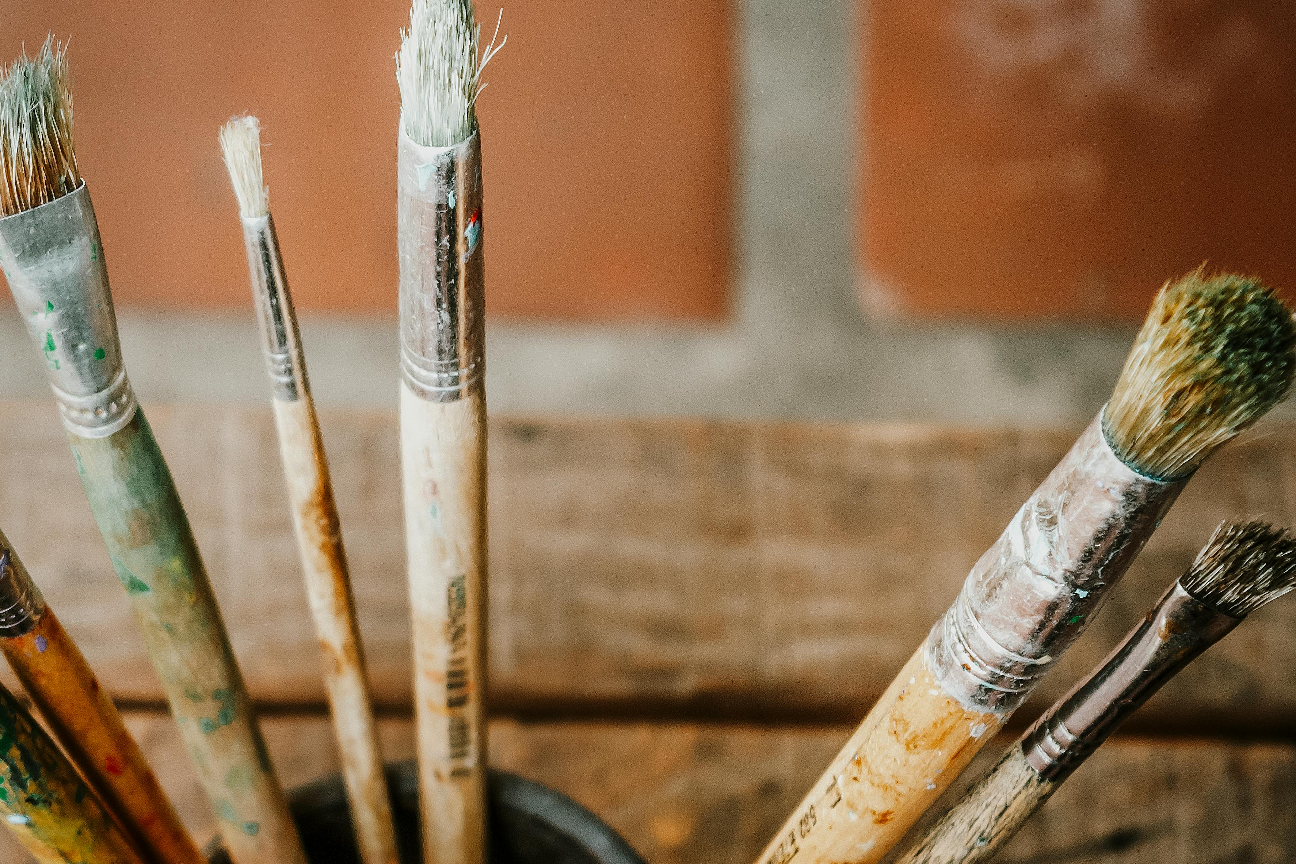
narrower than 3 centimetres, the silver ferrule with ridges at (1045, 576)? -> yes
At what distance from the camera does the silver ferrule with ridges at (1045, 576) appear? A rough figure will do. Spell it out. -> thirty-five centimetres
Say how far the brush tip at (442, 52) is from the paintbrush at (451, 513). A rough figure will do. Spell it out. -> seven centimetres
